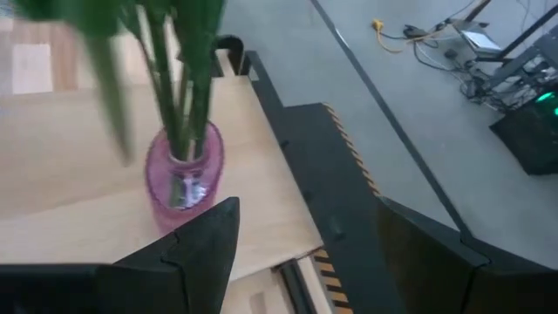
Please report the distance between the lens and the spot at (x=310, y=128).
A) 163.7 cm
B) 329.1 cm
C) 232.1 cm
A)
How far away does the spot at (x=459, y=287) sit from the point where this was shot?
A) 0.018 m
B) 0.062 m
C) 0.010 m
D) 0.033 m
B)
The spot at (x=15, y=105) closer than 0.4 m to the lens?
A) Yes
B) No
A)
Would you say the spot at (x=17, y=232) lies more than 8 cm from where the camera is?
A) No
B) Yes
B)
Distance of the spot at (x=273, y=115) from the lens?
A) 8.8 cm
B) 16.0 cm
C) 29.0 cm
C)
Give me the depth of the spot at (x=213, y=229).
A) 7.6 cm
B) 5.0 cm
A)
